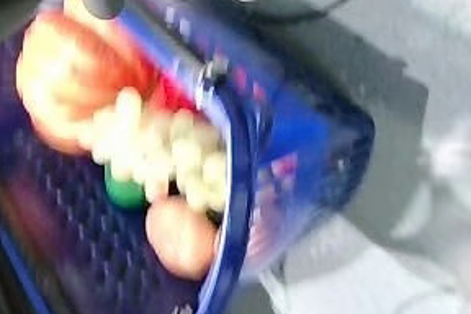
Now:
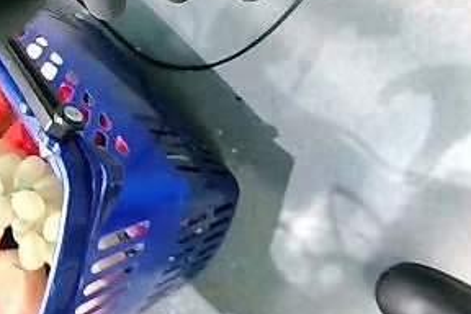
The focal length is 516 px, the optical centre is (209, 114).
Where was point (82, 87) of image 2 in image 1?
[215, 43]
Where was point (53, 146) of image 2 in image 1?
[207, 96]
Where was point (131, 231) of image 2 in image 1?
[276, 169]
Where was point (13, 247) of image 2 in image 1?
[178, 193]
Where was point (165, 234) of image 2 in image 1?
[311, 169]
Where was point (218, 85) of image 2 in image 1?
[335, 28]
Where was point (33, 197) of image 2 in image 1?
[190, 145]
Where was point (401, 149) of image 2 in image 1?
out of view
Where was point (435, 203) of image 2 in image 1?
out of view
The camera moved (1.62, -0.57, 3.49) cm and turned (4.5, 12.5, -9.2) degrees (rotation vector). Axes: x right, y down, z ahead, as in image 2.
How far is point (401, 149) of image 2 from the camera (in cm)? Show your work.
In image 1: out of view, so can't triangulate
Estimated depth ≈ 57.4 cm
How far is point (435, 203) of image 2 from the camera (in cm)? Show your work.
In image 1: out of view, so can't triangulate
Estimated depth ≈ 55.4 cm
